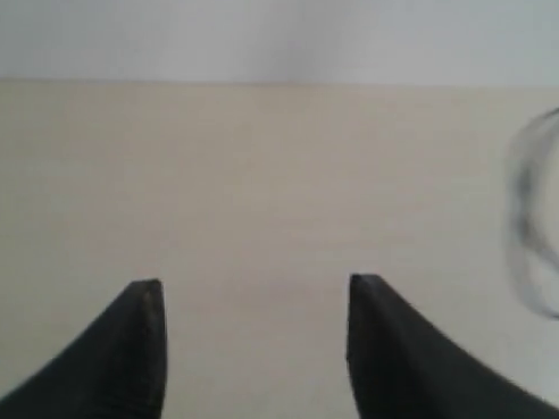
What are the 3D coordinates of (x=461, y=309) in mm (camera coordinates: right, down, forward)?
(155, 85, 498)

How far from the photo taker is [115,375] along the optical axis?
0.090 meters

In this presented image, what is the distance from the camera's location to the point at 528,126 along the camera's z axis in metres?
0.760

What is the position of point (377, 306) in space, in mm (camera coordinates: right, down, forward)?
(18, 17, 105)

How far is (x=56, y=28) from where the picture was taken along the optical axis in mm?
505

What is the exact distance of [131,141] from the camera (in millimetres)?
522

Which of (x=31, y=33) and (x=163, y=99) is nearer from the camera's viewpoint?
(x=31, y=33)

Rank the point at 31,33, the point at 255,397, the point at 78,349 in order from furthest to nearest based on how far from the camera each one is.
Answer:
the point at 31,33
the point at 255,397
the point at 78,349

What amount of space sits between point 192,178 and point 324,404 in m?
0.226

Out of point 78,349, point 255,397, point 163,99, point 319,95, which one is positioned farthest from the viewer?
point 319,95

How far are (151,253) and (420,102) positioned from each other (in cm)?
43.9

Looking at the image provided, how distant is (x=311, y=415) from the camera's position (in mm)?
390

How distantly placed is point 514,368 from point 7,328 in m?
0.382

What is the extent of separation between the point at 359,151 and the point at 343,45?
13.1cm

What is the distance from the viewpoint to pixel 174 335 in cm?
39.9

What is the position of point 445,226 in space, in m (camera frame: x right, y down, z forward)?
(0.164, 0.016, 0.569)

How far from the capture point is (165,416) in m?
0.360

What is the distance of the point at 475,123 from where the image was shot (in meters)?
0.728

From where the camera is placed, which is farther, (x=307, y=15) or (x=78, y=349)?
(x=307, y=15)

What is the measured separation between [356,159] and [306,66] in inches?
5.25

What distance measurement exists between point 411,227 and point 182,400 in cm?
28.5

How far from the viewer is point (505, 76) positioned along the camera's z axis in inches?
31.22

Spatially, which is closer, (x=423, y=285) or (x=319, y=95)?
(x=423, y=285)
